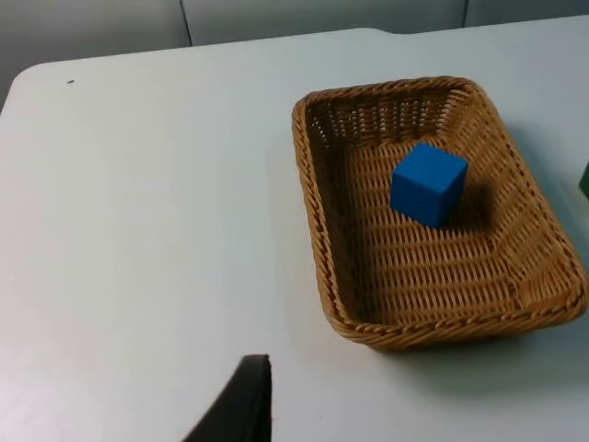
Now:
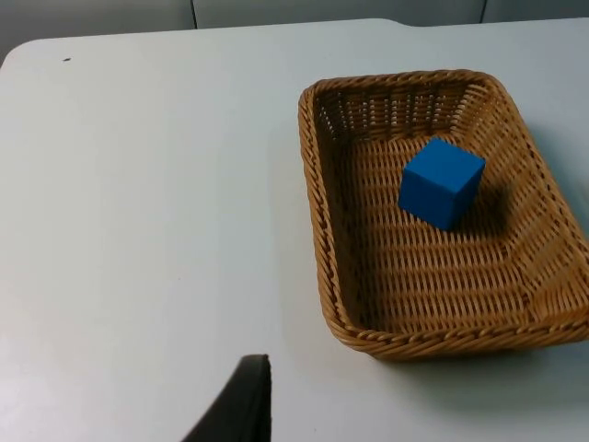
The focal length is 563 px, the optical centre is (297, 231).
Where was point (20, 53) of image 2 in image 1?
[25, 78]
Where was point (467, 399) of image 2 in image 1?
[460, 383]
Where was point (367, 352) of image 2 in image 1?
[365, 343]
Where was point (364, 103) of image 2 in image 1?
[354, 112]
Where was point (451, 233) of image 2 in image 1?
[440, 230]
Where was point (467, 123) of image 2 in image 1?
[451, 126]
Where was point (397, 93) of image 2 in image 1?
[383, 101]
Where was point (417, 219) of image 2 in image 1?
[408, 219]
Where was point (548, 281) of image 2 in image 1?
[531, 271]
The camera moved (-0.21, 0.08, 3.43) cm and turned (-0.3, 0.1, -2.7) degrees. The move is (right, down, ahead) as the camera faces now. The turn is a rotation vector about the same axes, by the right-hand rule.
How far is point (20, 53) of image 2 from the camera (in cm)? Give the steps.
In image 1: (25, 78)
Lens distortion: small
Without the rotation = (25, 78) rotated by (0.3, -0.1, 2.7) degrees = (31, 62)
Parallax in x = 31 - 20 = 11 px
Pixels from centre = 31 - 297 = -266 px
Depth = (focal length × move right - pixels from centre × move ahead) / parallax = (563 × (-0.21) - (-266) × 3.43) / 11 = (-118.23 - (-912.38)) / 11 = 794.15 / 11 = 72.2 cm
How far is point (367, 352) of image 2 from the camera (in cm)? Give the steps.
In image 1: (365, 343)
Lens distortion: small
Without the rotation = (365, 343) rotated by (0.3, -0.1, 2.7) degrees = (359, 343)
Parallax in y = 343 - 352 = -9 px, too small to triangulate
Estimated depth ≈ 37.6 cm
